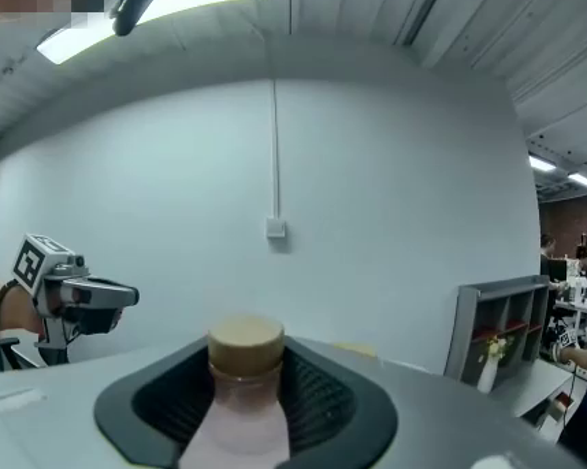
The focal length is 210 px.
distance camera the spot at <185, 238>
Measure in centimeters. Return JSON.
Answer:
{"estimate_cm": 94.0}
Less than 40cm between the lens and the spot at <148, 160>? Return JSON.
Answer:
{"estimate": false}
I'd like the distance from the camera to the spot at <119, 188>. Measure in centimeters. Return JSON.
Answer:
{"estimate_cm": 92.6}
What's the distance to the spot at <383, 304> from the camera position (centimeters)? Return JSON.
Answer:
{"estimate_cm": 99.9}
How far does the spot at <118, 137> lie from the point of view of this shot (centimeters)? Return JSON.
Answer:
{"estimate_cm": 94.4}
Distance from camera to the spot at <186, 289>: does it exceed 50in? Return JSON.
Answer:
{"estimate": false}
